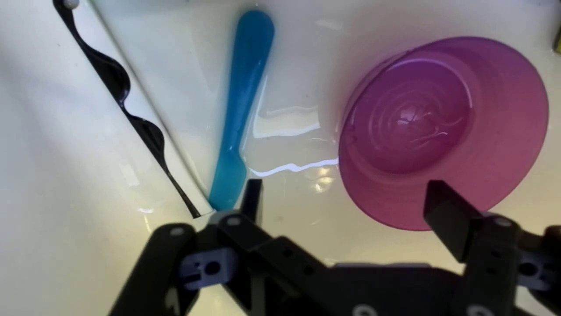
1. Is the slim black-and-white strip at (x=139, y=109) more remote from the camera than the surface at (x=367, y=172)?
Nope.
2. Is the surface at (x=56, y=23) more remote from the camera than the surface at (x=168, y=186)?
Nope.
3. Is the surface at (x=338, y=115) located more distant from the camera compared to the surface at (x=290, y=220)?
Nope.
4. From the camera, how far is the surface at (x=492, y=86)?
Roughly 20.9 centimeters.
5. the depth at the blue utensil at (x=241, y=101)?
Roughly 21.2 centimeters.
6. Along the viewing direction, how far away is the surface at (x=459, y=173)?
Roughly 23.8 centimeters.
